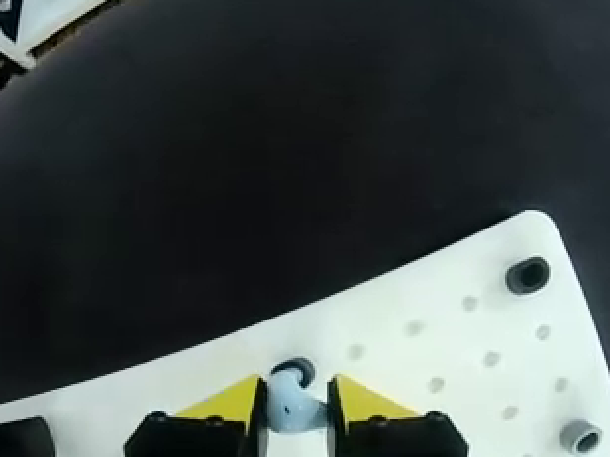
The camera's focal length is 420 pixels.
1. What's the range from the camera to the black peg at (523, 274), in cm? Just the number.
11.8
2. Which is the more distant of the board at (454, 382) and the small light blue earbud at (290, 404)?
board
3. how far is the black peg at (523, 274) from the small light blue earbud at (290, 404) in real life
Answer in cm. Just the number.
8.1
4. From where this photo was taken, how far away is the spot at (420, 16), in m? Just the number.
0.158
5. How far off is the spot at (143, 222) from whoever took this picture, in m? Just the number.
0.159
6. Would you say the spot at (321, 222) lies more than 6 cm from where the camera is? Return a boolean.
True
